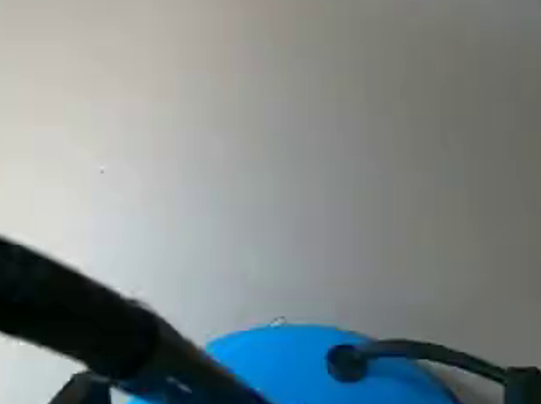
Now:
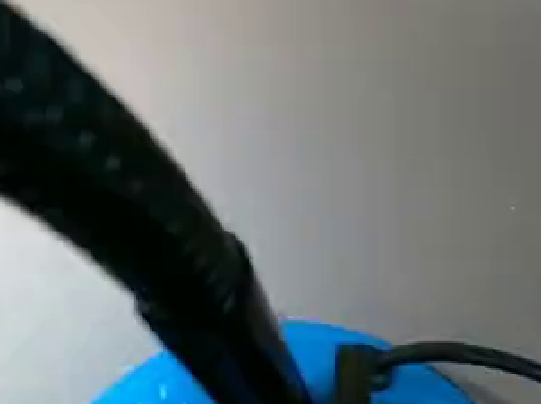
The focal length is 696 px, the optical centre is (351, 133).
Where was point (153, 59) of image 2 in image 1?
[161, 96]
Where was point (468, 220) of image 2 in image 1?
[438, 227]
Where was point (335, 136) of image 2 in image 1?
[322, 157]
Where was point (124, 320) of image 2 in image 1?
hidden
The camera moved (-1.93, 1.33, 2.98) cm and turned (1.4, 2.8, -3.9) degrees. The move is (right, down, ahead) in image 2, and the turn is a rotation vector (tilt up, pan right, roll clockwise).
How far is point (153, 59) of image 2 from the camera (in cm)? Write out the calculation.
In image 1: (161, 96)
Lens distortion: small
With the camera's turn undone = (161, 96) rotated by (-1.4, -2.8, 3.9) degrees = (127, 98)
Parallax in y = 98 - 59 = 39 px
Pixels from centre = 98 - 133 = -35 px
Depth = (focal length * move down - pixels from centre * move ahead) / parallax = (696 * 1.33 - (-35) * 2.98) / 39 = (925.68 - (-104.3)) / 39 = 1029.98 / 39 = 26.4 cm
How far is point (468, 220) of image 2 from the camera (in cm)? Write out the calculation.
In image 1: (438, 227)
Lens distortion: small
With the camera's turn undone = (438, 227) rotated by (-1.4, -2.8, 3.9) degrees = (397, 248)
Parallax in x = 397 - 468 = -71 px
Pixels from centre = 397 - 351 = 46 px
Depth = (focal length * move right - pixels from centre * move ahead) / parallax = (696 * (-1.93) - 46 * 2.98) / (-71) = (-1343.28 - 137.08) / (-71) = -1480.36 / (-71) = 20.9 cm
